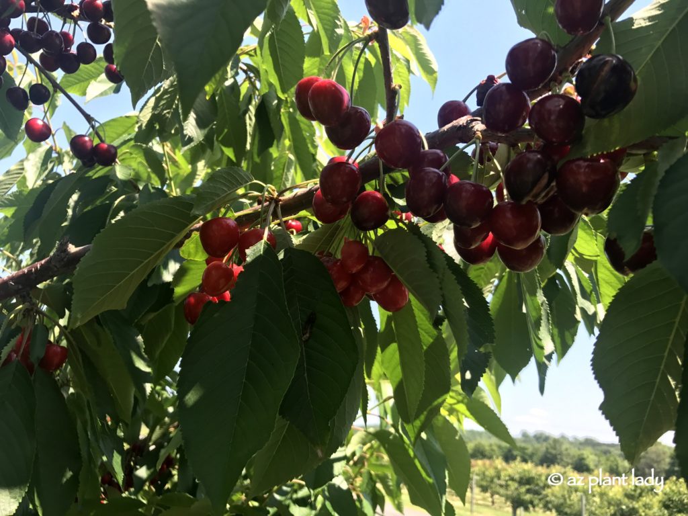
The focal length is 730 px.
(1) What would a ruler say the cluster of cherries at pixel (365, 277) is, lengthwise (cm)?
Solution: ~5.0 cm
(2) Estimate the cherry at pixel (588, 184)'s real width, not how big it looks in the image. [cm]
Solution: ~2.6 cm
(3) What's farther from the viewpoint: the cluster of cherries at pixel (365, 277) or the cherry at pixel (588, 184)?
Solution: the cluster of cherries
(4) Estimate how far from the lens the green leaf at pixel (127, 255) is. [cm]
Solution: ~35.6 cm
